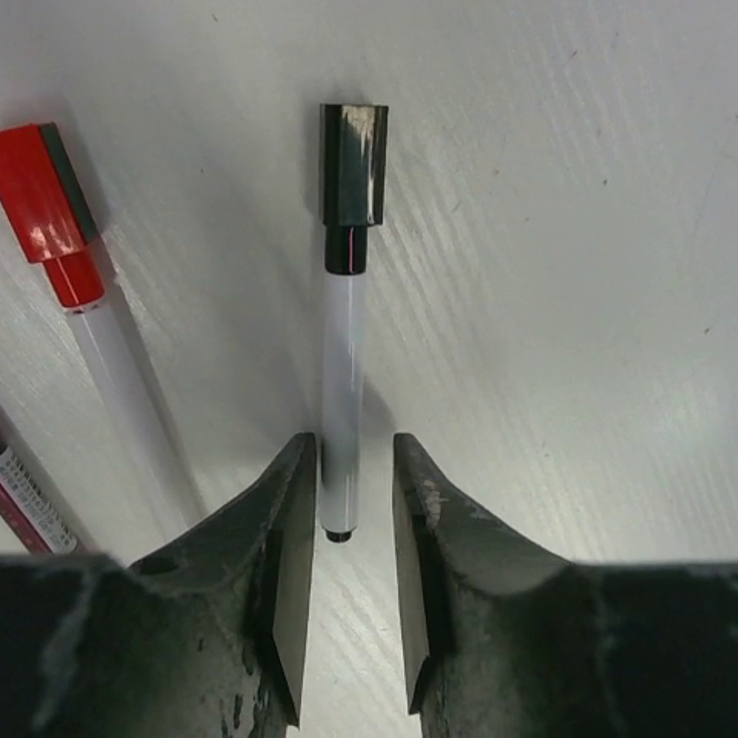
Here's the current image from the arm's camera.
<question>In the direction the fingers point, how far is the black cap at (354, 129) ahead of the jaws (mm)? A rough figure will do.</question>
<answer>26 mm</answer>
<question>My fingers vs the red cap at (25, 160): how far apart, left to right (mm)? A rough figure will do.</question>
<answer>left by 56 mm</answer>
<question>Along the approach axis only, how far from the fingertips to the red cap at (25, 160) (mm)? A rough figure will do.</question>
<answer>13 mm</answer>
